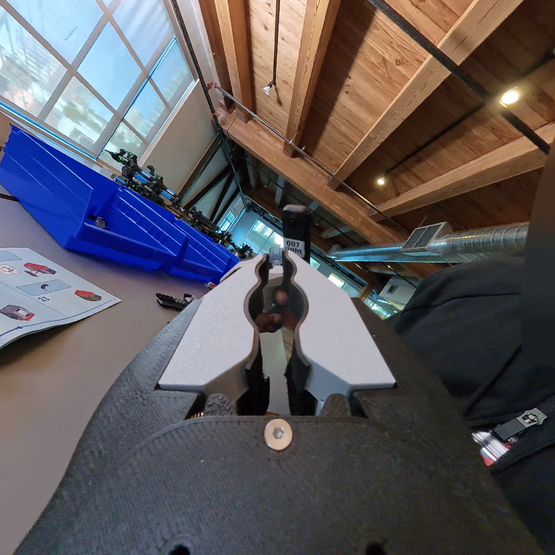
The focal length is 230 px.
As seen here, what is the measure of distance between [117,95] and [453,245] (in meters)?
4.757

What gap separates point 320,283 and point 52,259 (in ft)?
1.271

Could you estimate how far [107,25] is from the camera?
2481mm

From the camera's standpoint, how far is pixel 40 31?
6.822 ft

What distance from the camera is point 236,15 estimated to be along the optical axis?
2.950m

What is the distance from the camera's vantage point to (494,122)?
7.712ft

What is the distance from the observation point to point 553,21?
5.261 ft

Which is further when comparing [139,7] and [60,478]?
[139,7]

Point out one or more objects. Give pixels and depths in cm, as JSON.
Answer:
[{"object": "timber ceiling", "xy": [375, 90], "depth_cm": 284.0}]

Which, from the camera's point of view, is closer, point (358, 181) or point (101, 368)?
point (101, 368)

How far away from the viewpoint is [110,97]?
9.764 feet

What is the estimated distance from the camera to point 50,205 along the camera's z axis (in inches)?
14.69

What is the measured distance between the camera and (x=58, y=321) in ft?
0.718

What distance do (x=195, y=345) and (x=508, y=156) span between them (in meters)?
3.396

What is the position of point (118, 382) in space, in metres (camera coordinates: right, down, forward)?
(-0.044, 0.029, 0.065)

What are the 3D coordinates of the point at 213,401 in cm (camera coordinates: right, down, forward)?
(-1.6, 3.2, 6.0)

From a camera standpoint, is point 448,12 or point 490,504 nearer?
point 490,504

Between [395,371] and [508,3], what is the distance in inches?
102.72
